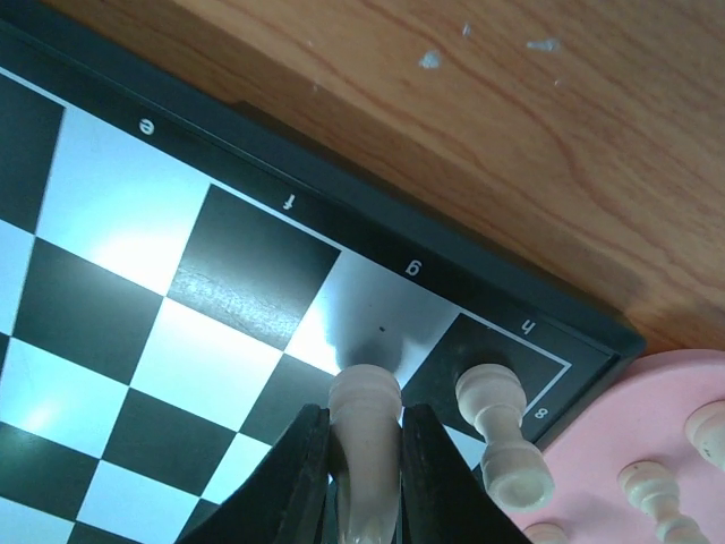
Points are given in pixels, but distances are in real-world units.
Input: Compute the norm of the vector from the spot at (x=193, y=410) to the spot at (x=242, y=317). Roughly is fine.
Output: Around 35 millimetres, point to point.
Input: In this photo, does the spot at (x=581, y=24) lie less than 120 millimetres from the point the shot was taken from? Reply YES or NO.
Output: YES
Input: Does the spot at (x=108, y=85) appear closer to the camera than the spot at (x=126, y=351) in this picture? Reply YES or NO.
Output: YES
Input: Distance of the spot at (x=10, y=181) from the lens? Roughly is fine.
Output: The spot at (x=10, y=181) sits about 95 millimetres away.
Input: Can you tell how far the spot at (x=193, y=410) is from the camera? Roughly is fine.
Output: I'd say 121 millimetres.
